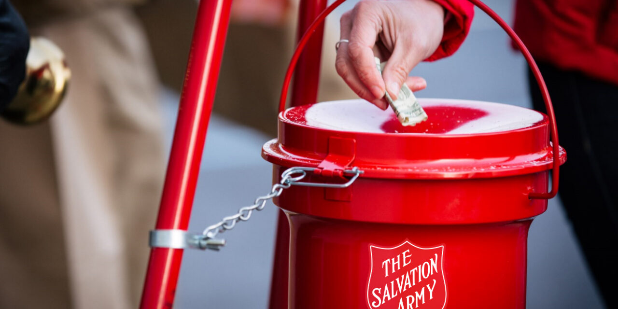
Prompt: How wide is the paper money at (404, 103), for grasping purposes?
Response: 0.9 inches

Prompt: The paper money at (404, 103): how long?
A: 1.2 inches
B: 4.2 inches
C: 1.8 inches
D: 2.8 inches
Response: D

